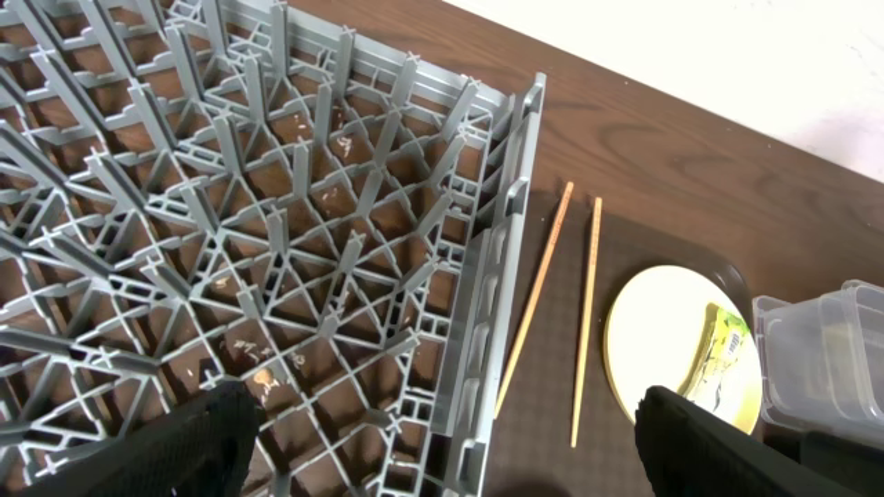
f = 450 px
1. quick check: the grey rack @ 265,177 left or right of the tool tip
Going by the photo, left.
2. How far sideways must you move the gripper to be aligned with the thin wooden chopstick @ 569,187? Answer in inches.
5.0 in right, roughly.
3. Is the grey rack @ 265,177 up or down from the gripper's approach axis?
Shift down.
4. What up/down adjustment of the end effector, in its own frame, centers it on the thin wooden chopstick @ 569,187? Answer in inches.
Shift 2.9 in down.
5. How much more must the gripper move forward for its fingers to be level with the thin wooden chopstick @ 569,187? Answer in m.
Approximately 0.371 m.
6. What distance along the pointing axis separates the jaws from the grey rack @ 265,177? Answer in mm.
Looks like 292 mm.
